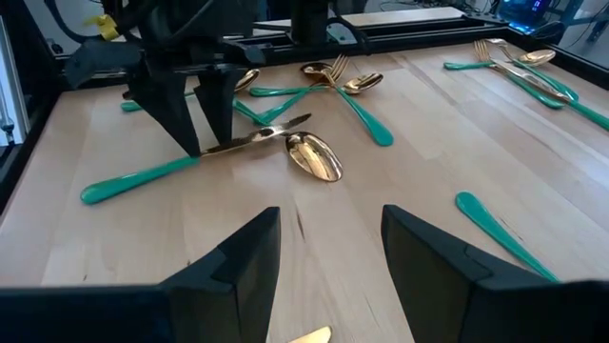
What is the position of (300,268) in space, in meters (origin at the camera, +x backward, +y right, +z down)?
(-0.221, -0.002, 0.068)

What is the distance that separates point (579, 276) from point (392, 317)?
145 millimetres

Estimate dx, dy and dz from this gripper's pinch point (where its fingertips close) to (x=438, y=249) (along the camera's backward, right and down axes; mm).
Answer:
(35, 22, 0)

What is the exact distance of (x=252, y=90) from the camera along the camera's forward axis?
0.397 m

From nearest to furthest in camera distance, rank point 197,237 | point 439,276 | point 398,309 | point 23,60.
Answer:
point 439,276
point 398,309
point 197,237
point 23,60

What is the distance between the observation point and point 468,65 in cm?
46.9

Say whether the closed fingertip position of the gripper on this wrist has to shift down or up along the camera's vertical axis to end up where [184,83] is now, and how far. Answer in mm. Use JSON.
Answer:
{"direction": "up", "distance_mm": 93}

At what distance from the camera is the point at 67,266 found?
0.218m

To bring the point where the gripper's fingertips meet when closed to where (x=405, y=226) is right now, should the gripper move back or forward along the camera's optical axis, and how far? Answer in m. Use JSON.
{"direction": "back", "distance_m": 0.021}

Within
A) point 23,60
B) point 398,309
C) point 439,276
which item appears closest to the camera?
point 439,276

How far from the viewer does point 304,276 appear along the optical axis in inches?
8.52

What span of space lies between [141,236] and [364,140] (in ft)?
0.750

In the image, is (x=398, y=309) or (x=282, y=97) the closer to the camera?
(x=398, y=309)

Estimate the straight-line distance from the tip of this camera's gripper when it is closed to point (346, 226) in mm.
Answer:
144

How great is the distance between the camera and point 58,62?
0.389m

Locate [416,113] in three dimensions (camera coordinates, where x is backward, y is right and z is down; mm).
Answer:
(-373, 136, -70)

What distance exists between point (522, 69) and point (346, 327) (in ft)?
1.579

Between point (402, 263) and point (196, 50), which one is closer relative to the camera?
point (402, 263)

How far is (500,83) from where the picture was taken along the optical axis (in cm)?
43.5

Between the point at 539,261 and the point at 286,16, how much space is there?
1.421 feet

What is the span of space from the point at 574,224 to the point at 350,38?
377 millimetres

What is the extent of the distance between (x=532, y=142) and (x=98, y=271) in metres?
0.426

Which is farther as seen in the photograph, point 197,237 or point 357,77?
point 357,77

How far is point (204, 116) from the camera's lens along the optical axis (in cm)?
35.9

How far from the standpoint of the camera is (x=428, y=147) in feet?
1.073

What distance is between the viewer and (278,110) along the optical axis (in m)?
0.365

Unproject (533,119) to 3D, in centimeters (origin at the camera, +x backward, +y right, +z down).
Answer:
(-37.0, 27.7, -6.3)
